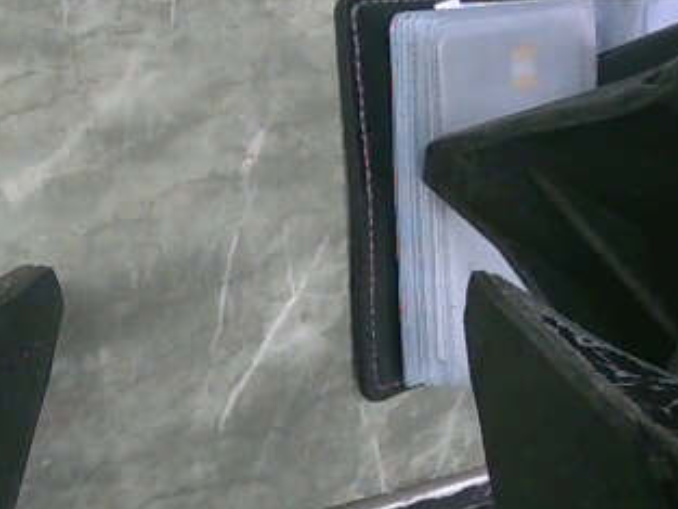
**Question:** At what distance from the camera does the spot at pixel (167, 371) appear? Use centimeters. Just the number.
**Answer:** 19.7

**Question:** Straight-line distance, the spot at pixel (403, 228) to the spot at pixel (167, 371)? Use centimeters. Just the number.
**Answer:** 6.7

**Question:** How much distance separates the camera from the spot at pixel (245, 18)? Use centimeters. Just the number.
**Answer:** 18.6

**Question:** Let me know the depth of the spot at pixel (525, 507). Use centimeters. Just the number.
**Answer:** 12.0

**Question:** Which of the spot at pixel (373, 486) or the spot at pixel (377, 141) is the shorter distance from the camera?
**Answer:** spot at pixel (377, 141)

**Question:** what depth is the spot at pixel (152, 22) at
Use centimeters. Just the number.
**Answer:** 17.5

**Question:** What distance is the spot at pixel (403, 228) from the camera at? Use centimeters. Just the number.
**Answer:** 21.4

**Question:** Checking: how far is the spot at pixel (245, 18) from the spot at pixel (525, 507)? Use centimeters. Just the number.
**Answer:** 11.9

